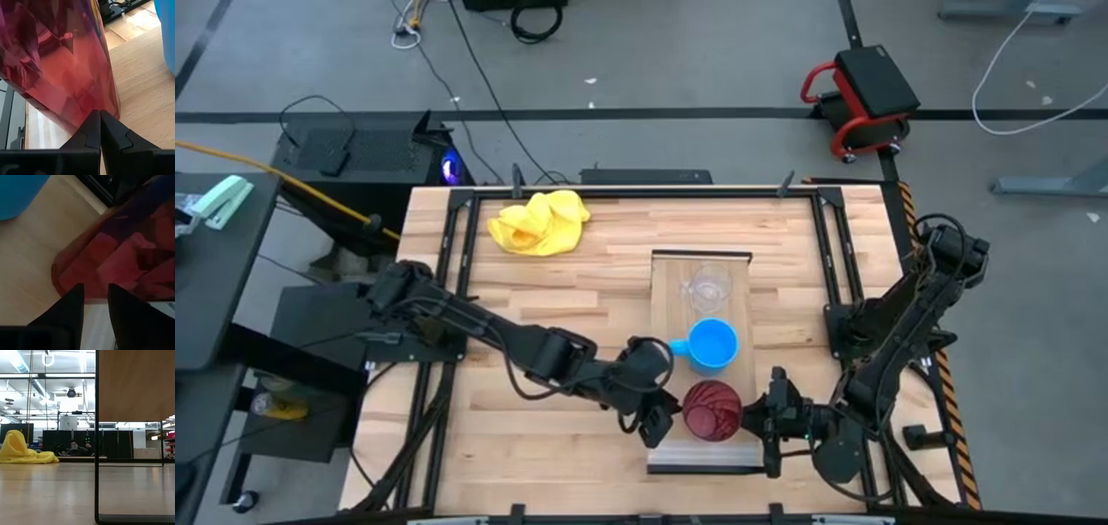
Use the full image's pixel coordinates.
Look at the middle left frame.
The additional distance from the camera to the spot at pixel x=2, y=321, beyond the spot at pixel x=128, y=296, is 2.3 in.
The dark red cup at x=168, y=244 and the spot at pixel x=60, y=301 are 2.4 in apart.
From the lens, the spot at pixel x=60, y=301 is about 3.1 in away.
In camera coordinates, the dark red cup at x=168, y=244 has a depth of 3.7 in.
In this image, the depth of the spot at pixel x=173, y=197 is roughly 3.4 in.
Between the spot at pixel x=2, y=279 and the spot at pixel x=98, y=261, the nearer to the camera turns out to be the spot at pixel x=98, y=261.
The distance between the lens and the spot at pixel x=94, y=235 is 5.1 in.
